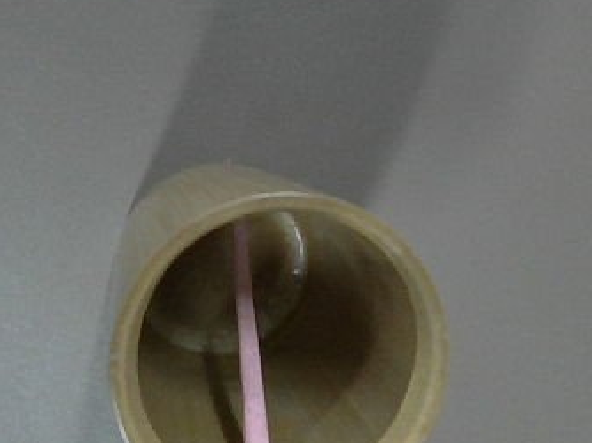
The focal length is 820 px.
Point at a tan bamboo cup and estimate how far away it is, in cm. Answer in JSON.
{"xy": [327, 431], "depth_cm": 22.7}
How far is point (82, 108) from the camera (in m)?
0.30
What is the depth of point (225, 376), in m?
0.29
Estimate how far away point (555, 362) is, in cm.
34.2
